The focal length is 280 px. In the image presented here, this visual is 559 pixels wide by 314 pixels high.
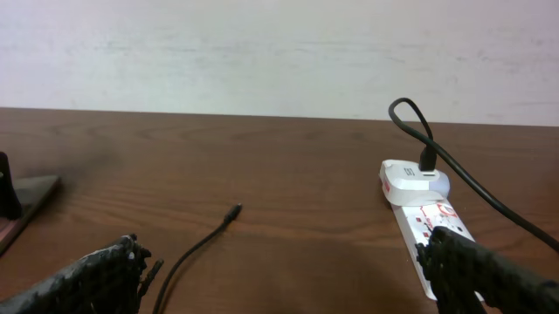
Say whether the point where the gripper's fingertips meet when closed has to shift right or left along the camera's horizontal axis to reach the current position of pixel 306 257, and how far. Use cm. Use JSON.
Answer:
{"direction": "right", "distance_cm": 3.0}

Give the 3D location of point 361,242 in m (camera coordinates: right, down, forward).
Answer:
(0.092, 0.094, 0.309)

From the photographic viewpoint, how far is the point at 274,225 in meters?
0.336

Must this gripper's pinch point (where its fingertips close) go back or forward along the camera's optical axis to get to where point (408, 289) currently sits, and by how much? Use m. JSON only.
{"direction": "forward", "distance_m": 0.164}

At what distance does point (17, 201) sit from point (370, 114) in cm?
57.3

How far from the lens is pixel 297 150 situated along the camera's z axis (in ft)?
1.596

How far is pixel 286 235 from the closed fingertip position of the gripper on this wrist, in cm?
23.2

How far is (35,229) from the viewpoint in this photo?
34.3 centimetres

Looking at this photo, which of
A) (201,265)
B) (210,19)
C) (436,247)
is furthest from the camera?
(210,19)

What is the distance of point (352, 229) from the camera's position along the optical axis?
325 mm

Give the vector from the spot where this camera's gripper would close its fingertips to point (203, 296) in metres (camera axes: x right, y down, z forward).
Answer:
(-0.068, 0.095, 0.166)

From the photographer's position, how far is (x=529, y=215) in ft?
1.107

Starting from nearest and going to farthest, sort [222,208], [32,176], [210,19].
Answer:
[222,208]
[32,176]
[210,19]

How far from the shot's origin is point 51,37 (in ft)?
1.898

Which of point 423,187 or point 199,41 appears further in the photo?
point 199,41

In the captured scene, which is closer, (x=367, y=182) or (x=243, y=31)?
(x=367, y=182)

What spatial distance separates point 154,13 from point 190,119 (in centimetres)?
21.3

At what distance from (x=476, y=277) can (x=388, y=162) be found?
0.298 meters

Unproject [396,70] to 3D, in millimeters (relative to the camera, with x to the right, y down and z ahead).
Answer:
(223, -160, 528)

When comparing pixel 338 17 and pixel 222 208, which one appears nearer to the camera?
pixel 222 208

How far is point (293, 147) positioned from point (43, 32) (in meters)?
0.566

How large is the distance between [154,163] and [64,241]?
17.0cm

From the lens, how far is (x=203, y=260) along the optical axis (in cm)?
29.6

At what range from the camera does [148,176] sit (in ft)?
1.418

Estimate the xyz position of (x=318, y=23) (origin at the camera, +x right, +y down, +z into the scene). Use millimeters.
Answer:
(74, -237, 503)

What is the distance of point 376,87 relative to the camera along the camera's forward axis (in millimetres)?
549

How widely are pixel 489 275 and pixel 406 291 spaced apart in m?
0.226
